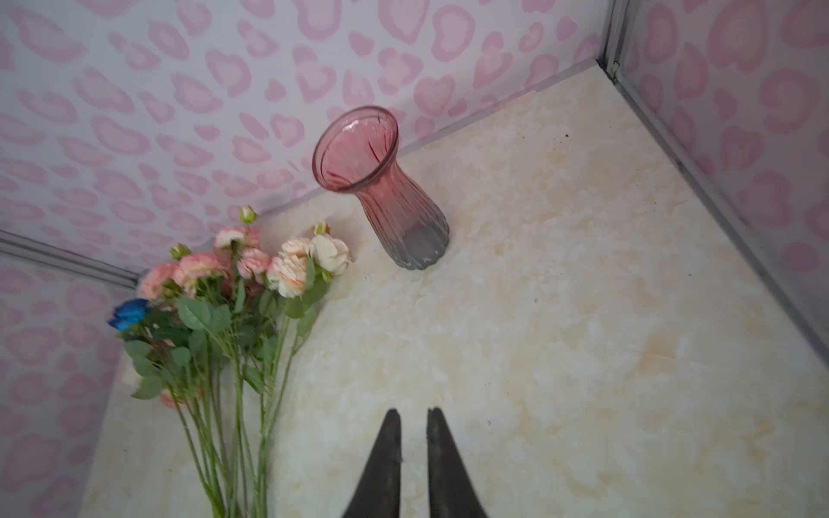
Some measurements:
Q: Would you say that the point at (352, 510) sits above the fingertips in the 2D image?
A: No.
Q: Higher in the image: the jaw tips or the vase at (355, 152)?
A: In the image, the vase at (355, 152) appears higher than the jaw tips.
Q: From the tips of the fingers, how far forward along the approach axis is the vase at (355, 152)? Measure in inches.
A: Around 11.3 in forward.
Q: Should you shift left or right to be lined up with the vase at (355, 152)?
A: Going by the photo, left.
